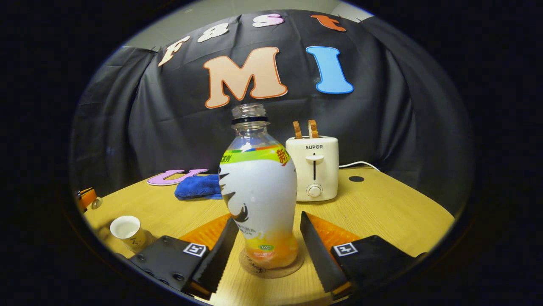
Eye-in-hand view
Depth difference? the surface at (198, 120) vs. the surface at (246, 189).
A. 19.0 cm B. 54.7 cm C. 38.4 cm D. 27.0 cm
B. 54.7 cm
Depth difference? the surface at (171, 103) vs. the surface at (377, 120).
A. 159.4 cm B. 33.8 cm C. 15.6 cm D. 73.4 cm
C. 15.6 cm
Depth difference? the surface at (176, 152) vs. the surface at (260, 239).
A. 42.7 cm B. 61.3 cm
B. 61.3 cm
